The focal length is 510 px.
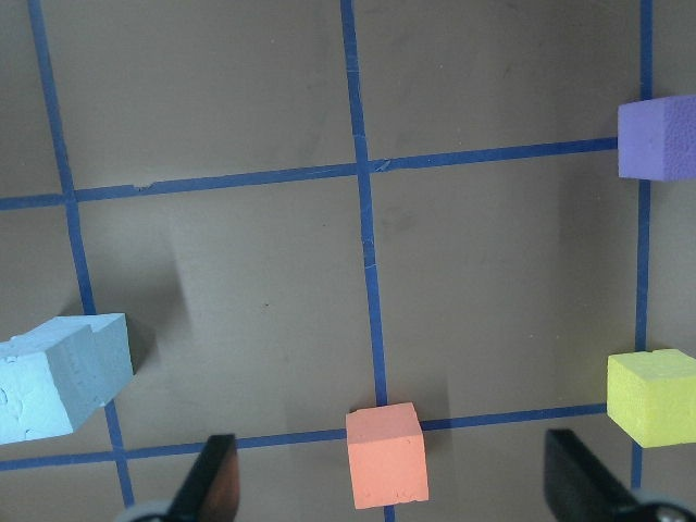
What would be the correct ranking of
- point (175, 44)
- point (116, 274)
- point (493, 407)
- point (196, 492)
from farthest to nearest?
1. point (493, 407)
2. point (116, 274)
3. point (175, 44)
4. point (196, 492)

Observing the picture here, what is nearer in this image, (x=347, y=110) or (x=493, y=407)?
(x=347, y=110)

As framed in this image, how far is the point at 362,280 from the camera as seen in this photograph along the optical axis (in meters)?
0.437

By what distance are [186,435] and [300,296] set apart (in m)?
0.169

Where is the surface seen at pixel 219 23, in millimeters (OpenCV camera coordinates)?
(-102, -186, 394)

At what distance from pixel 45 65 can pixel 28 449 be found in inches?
13.37

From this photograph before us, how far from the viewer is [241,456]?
46.7cm

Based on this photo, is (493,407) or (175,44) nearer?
(175,44)

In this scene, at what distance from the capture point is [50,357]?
1.103 feet

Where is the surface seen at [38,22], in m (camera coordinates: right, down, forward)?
(-0.243, -0.187, 0.392)

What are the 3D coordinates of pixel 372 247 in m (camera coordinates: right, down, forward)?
(0.019, -0.012, 0.431)

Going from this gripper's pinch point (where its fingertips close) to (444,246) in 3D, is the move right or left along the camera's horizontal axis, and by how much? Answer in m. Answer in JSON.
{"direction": "right", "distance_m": 0.068}

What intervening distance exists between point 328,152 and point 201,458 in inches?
12.53

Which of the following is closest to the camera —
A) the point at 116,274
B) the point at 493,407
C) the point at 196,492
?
the point at 196,492

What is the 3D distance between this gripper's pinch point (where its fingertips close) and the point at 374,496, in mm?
281

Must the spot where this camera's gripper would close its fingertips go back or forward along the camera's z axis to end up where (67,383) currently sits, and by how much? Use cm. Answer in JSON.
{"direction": "forward", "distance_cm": 19.1}

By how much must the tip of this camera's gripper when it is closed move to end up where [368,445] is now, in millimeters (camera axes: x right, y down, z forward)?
(2, 88, 240)

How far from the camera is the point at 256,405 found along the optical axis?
1.501 feet

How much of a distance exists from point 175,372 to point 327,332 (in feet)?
0.461

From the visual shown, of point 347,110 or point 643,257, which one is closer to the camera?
point 347,110

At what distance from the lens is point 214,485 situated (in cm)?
12.2

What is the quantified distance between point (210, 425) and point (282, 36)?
341 millimetres

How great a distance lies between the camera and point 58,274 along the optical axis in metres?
0.431

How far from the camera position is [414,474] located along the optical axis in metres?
0.405

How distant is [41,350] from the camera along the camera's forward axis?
33.4 centimetres

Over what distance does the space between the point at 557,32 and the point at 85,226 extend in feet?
1.364

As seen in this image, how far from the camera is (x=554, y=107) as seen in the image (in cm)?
41.1
